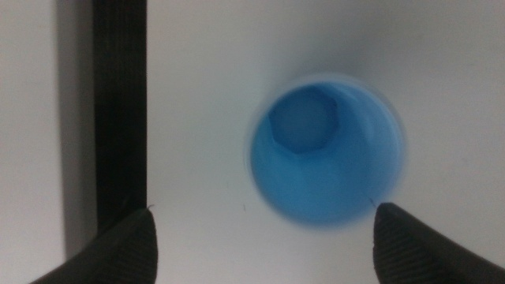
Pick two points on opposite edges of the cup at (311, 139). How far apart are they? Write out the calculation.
True size ≈ 8.5 cm
Opposite edges: (274, 101), (372, 200)
Apparent size = √((372 − 274)² + (200 − 101)²) = 139 px
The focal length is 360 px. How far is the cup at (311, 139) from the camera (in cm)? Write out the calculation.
Distance = focal length × true size ÷ apparent size = 360 × 8.5 ÷ 139 = 22.0 cm
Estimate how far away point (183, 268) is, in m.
0.26
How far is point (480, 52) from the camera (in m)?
0.22
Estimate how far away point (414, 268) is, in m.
0.09
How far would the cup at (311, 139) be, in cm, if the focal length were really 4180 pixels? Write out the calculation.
Distance = focal length × true size ÷ apparent size = 4180 × 8.5 ÷ 139 = 255.6 cm
